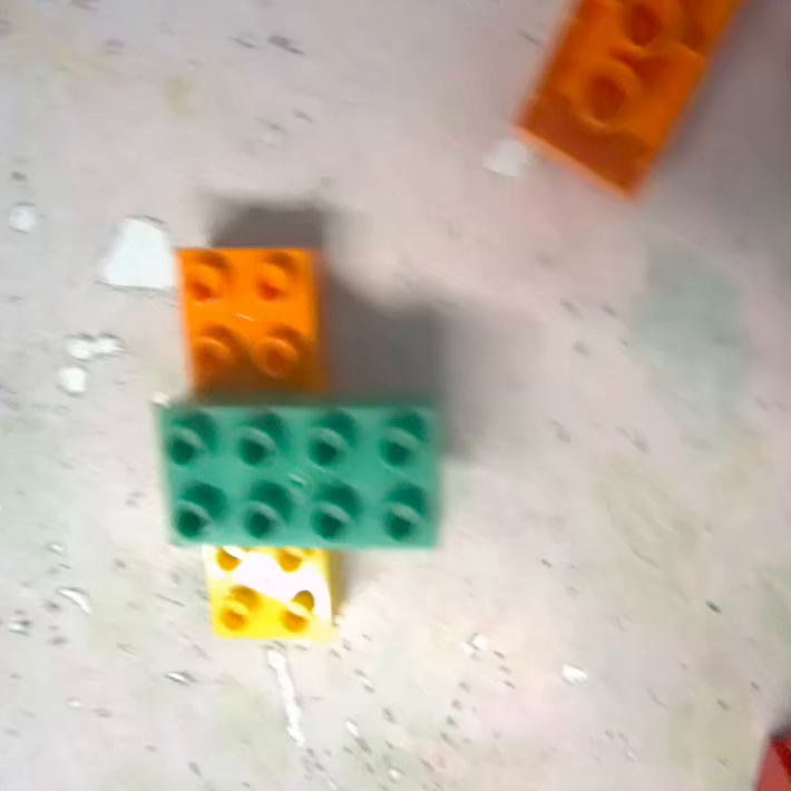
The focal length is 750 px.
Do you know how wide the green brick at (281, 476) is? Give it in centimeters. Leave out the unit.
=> 3.1
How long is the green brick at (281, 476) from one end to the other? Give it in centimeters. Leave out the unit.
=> 6.2
